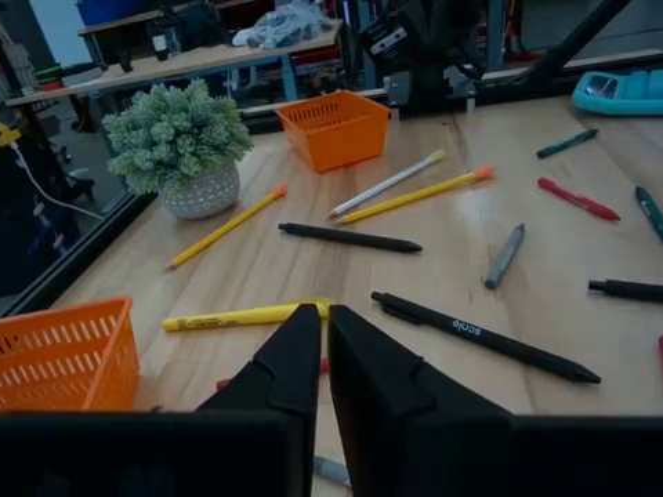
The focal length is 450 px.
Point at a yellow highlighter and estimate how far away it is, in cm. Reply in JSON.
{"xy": [276, 193], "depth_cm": 51.5}
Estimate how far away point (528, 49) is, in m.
4.225
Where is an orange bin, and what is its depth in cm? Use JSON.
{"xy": [49, 361], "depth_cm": 30.3}
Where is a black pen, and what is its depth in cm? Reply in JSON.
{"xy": [408, 311], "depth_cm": 30.6}
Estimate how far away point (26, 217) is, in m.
2.120
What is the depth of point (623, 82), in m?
0.552
